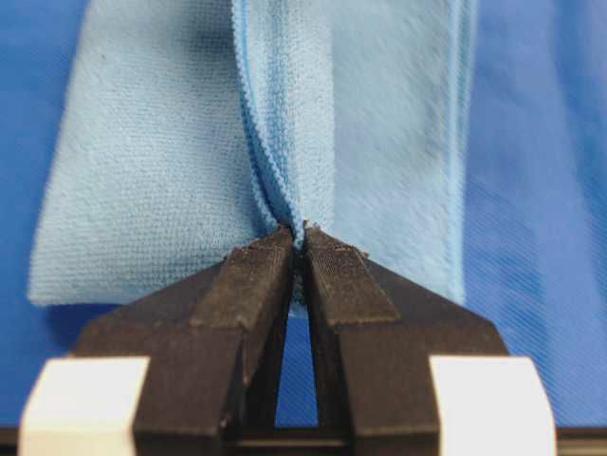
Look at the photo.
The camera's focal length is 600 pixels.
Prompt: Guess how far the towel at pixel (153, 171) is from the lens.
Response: 17.6 cm

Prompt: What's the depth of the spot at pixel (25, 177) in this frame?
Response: 21.5 cm

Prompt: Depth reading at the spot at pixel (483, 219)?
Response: 19.3 cm

